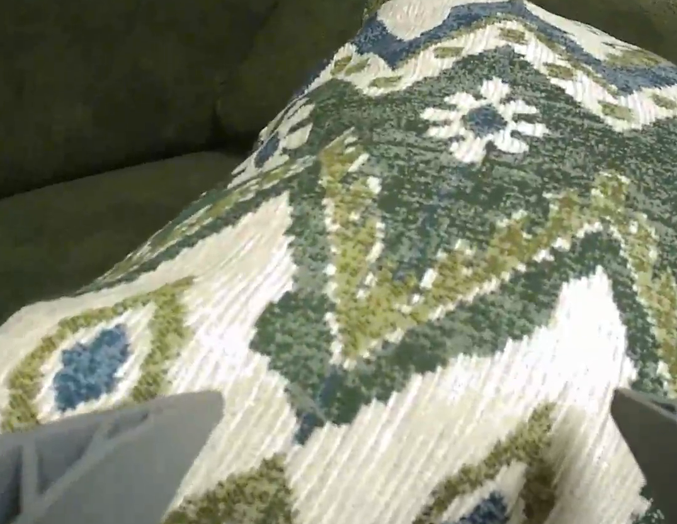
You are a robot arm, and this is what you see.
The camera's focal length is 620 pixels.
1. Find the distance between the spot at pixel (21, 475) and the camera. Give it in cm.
7.8
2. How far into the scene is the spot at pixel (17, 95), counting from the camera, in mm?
531
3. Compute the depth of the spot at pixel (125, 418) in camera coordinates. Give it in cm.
9.3
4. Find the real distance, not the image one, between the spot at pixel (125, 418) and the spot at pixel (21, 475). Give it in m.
0.018
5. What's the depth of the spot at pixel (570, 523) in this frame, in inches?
5.0
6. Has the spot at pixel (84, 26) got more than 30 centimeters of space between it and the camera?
yes
